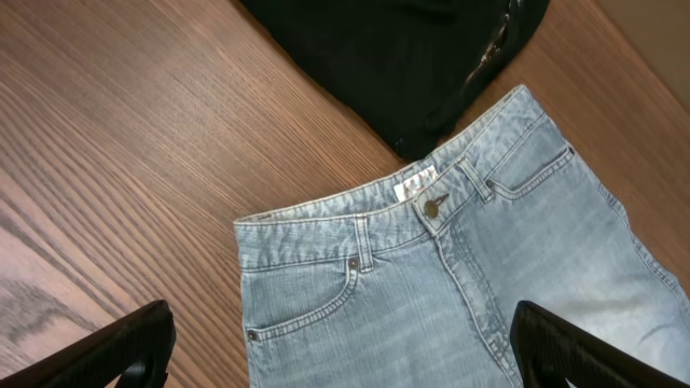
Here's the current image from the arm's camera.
gripper tip distance to the black garment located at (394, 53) - 0.276 meters
gripper tip distance to the waistband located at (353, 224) - 0.233 meters
camera depth of the denim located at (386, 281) - 0.332 meters
camera-to-metal button located at (429, 205) distance - 0.344 meters
